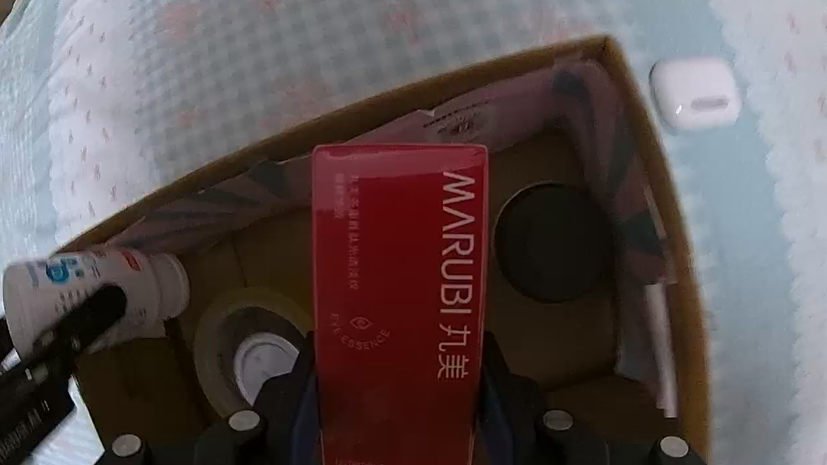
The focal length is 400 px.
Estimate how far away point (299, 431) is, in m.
0.079
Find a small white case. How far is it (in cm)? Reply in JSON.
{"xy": [697, 93], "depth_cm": 16.7}
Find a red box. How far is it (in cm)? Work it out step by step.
Position in the image: (397, 215)
Endpoints: (315, 332), (481, 332)
Size in the image = 481 − 315 = 166 px
Real size ≈ 4.1 cm
Depth = focal length × real size / size in the image = 400 × 4.1 / 166 = 9.9 cm
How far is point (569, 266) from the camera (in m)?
0.157
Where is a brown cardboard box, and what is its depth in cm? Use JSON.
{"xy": [138, 387], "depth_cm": 22.0}
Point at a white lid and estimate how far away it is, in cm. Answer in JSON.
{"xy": [265, 354], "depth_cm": 20.8}
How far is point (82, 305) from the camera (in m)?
0.131
